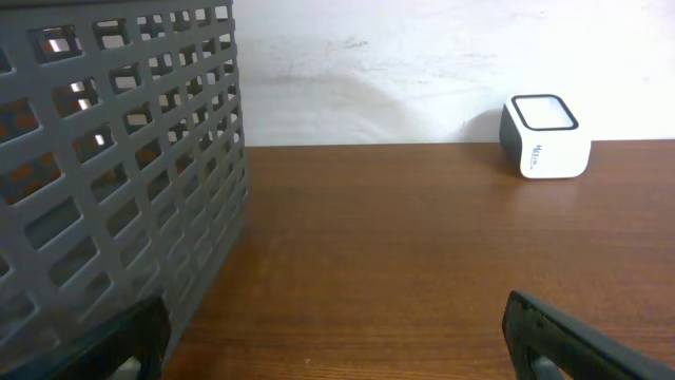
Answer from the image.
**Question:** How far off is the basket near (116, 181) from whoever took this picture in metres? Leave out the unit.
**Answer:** 0.194

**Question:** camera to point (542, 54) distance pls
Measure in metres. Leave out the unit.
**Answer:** 0.529

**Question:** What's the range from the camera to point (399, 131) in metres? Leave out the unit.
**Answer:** 0.620

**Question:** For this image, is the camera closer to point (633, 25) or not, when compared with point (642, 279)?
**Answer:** Nope.

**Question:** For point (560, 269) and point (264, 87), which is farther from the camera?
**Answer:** point (264, 87)

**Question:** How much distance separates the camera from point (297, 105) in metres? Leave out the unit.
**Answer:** 0.618

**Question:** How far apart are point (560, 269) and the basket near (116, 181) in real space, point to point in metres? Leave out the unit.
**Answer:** 0.382

